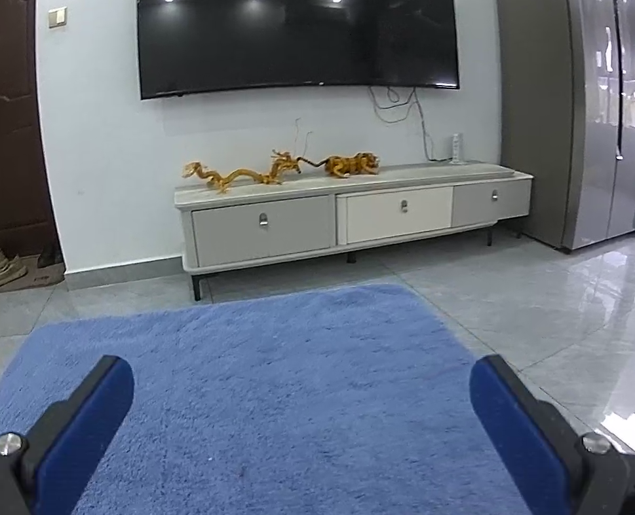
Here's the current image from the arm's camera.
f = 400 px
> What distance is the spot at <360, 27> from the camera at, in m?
Somewhere near 1.64 m.
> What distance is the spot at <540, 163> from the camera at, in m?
Somewhere near 1.93 m.
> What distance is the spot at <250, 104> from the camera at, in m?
Somewhere near 1.67 m.
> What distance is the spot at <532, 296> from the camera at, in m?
Somewhere near 1.50 m.
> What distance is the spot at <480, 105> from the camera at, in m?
Somewhere near 2.07 m.
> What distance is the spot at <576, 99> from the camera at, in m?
Somewhere near 1.59 m.
